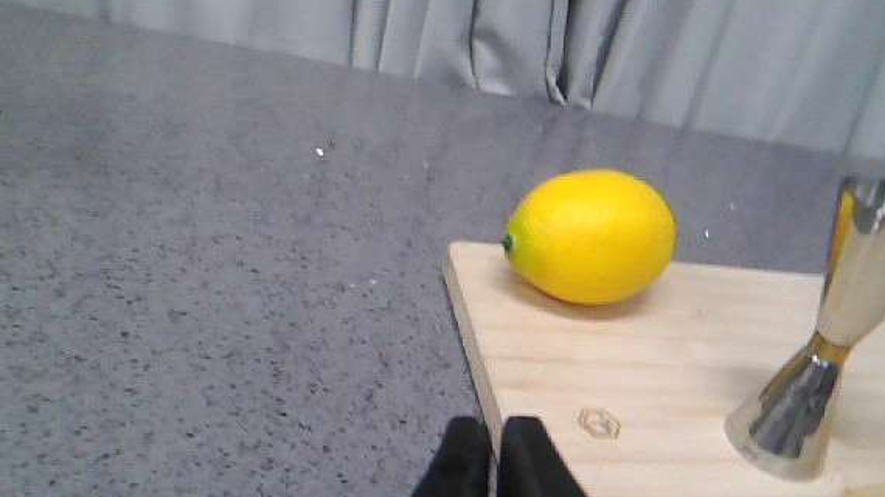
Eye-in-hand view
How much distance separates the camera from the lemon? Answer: 0.344 m.
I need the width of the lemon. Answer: 0.082 m.
